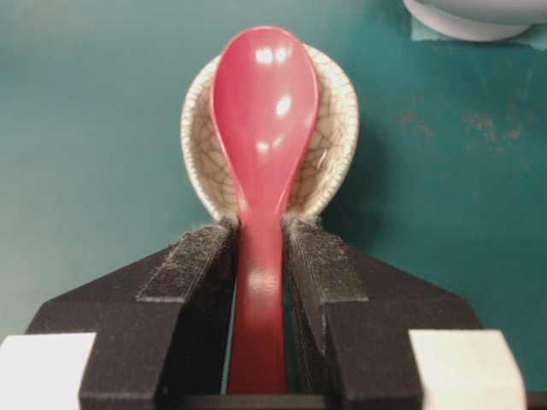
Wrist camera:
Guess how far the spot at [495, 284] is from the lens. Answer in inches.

7.2

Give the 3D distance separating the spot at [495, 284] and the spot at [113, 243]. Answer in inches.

5.2

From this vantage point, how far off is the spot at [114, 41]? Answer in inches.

10.1

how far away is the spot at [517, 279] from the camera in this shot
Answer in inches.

7.3

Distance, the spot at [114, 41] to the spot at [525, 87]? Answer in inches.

7.2

